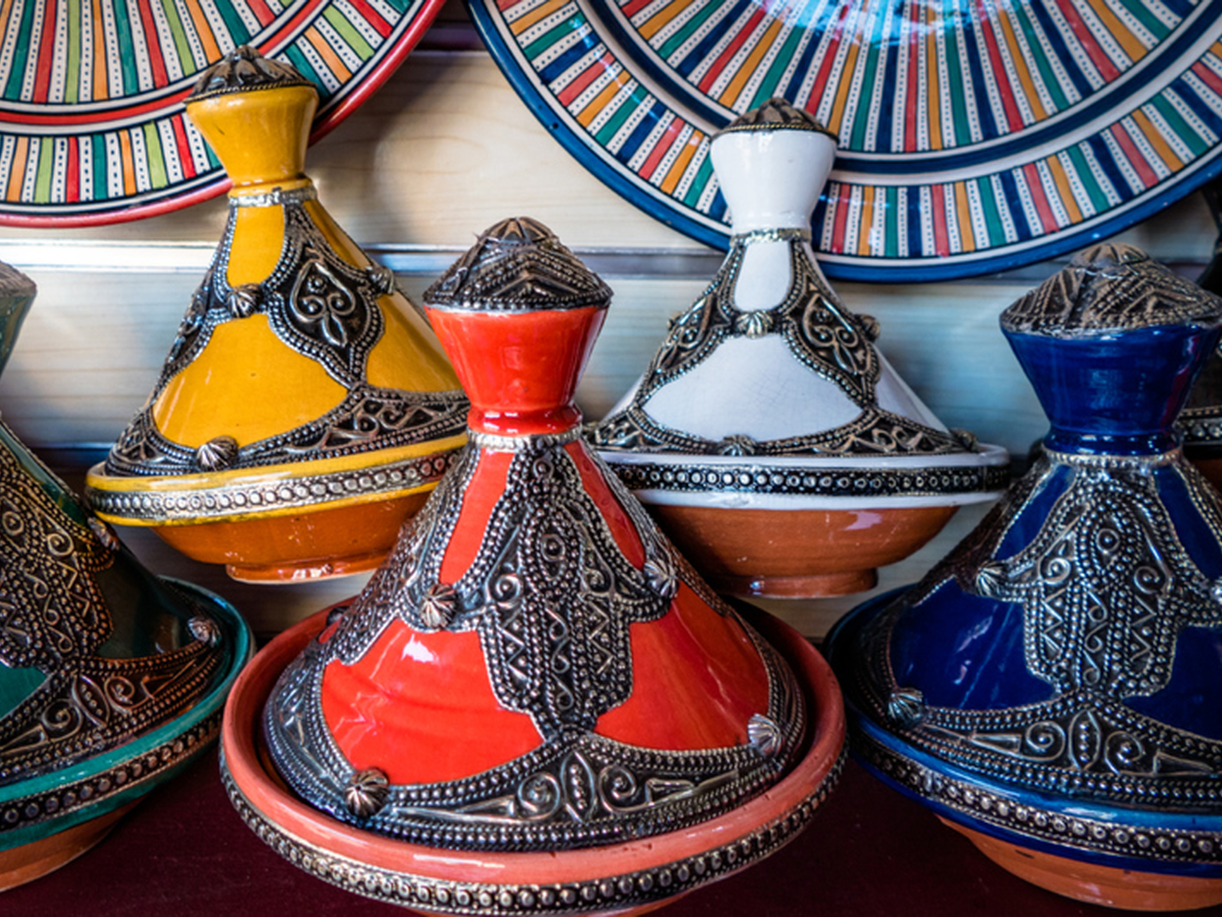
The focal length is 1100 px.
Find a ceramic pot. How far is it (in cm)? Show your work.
Position in the image: (284, 373)
Edges: (278, 64), (289, 579)
Apparent span = sqrt((289 - 278)**2 + (579 - 64)**2) = 515 px
Actual span ~ 28.2 cm
Distance = focal length * actual span / apparent span = 1100 * 28.2 / 515 = 60.2 cm
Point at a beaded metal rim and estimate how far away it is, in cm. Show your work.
Position in the image: (809, 479)
Edges: (613, 469), (1008, 479)
Apparent span = sqrt((1008 - 613)**2 + (479 - 469)**2) = 395 px
Actual span ~ 20.1 cm
Distance = focal length * actual span / apparent span = 1100 * 20.1 / 395 = 56.0 cm
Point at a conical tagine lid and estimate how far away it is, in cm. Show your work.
Position in the image: (532, 622)
Edges: (512, 220), (543, 849)
Apparent span = sqrt((543 - 512)**2 + (849 - 220)**2) = 630 px
Actual span ~ 26.8 cm
Distance = focal length * actual span / apparent span = 1100 * 26.8 / 630 = 46.8 cm
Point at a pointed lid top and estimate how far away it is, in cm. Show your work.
Position in the image: (517, 273)
Edges: (426, 291), (594, 273)
Apparent span = sqrt((594 - 426)**2 + (291 - 273)**2) = 169 px
Actual span ~ 7.1 cm
Distance = focal length * actual span / apparent span = 1100 * 7.1 / 169 = 46.2 cm
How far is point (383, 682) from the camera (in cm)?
47.7
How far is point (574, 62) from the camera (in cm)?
67.5
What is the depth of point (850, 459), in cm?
56.3
